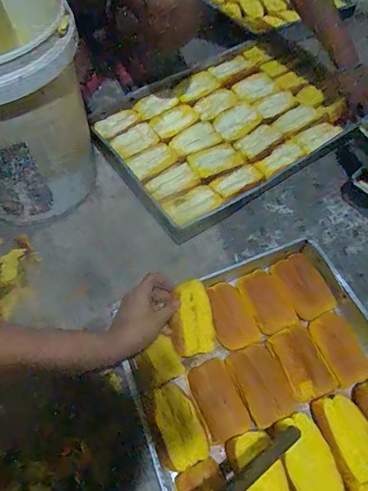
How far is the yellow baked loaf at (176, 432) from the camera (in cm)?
57.4
